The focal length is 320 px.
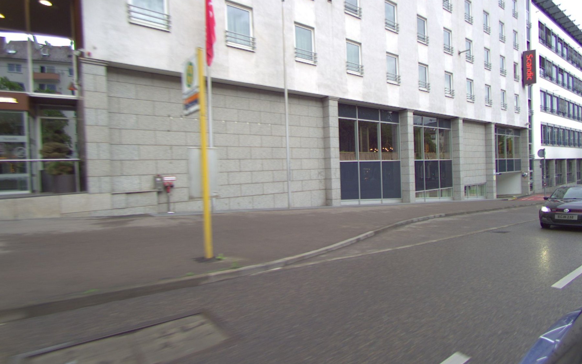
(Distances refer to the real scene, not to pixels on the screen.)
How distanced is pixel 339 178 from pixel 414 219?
171 inches

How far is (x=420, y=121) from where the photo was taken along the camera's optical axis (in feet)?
66.8

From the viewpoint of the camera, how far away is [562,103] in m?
37.9

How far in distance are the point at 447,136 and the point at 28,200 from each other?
23791mm

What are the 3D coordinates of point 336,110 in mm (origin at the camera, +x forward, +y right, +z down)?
(15054, 2125, -3211)

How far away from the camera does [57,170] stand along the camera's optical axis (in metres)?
9.10

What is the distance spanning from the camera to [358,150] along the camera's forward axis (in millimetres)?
16781

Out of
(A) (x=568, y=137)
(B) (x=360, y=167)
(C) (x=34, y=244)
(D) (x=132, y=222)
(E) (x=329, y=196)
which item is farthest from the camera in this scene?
(A) (x=568, y=137)

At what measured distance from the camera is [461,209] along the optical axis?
48.7 feet

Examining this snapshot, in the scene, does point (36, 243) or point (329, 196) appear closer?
point (36, 243)

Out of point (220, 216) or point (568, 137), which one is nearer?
point (220, 216)

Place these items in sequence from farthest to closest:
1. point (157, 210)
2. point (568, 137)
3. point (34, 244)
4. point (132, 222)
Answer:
1. point (568, 137)
2. point (157, 210)
3. point (132, 222)
4. point (34, 244)

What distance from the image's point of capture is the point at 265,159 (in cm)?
1324

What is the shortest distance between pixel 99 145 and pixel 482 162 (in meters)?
26.6

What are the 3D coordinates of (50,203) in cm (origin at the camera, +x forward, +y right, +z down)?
(856, -635, 54)

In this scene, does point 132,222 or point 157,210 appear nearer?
point 132,222

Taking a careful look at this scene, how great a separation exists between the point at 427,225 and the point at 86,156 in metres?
10.5

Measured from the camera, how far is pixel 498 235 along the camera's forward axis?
9092 mm

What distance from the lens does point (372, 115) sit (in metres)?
17.6

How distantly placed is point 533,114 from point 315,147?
96.4 ft

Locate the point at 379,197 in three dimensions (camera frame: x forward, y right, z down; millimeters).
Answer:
(17912, 4933, 815)

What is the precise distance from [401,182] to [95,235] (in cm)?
1638

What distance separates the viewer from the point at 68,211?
8801 millimetres
